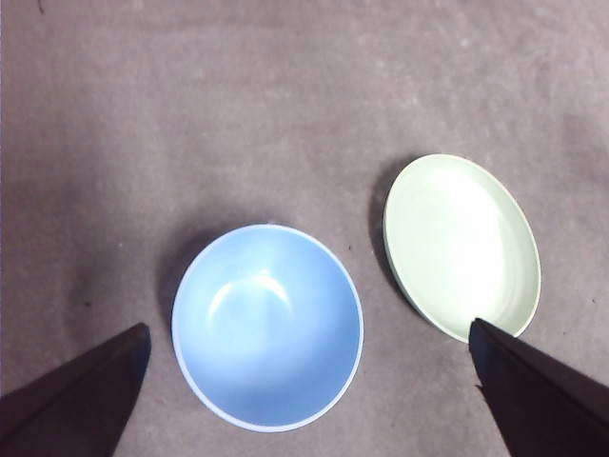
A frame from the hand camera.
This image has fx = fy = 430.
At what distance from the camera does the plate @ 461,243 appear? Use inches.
Depth: 18.2 in.
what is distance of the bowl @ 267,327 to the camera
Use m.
Somewhere near 0.343 m.
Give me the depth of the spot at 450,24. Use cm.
Close to 59.9 cm.
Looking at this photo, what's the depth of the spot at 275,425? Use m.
Its depth is about 0.273 m.
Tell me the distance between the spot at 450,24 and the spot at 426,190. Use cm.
It's about 28.2 cm.
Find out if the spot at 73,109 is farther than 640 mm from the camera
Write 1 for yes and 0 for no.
0
